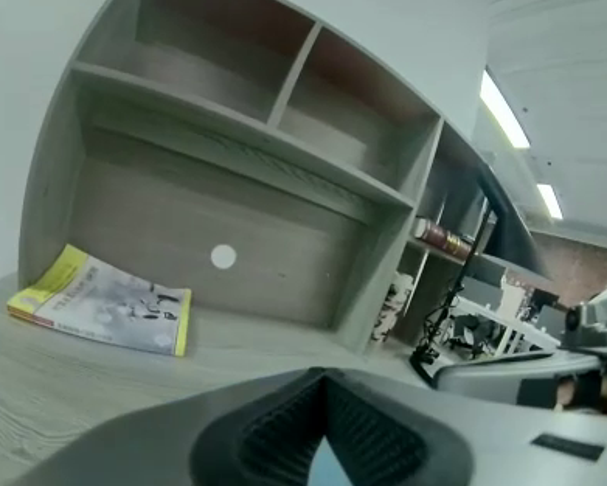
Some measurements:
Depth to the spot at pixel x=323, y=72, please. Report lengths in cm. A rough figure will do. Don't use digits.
Forty-two centimetres.
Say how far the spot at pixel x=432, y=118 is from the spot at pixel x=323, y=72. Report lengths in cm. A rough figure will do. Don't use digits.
Twenty-five centimetres.
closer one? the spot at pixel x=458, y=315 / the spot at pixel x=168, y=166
The spot at pixel x=168, y=166.
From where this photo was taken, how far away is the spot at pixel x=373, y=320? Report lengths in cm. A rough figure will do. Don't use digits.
Forty-five centimetres.
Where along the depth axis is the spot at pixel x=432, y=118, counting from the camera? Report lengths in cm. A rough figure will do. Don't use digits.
Forty-three centimetres.
